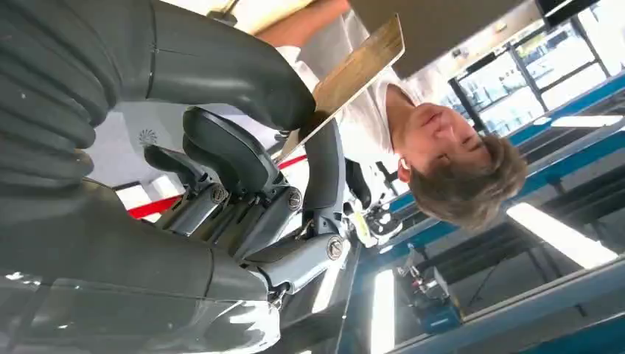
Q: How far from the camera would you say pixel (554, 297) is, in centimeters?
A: 211.0 centimeters.
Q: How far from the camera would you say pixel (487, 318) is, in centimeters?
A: 219.8 centimeters.
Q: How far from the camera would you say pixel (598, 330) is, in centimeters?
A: 180.1 centimeters.
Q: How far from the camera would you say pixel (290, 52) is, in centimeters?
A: 65.3 centimeters.
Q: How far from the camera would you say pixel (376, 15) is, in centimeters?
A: 32.6 centimeters.
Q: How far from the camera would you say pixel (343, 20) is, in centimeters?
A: 68.5 centimeters.
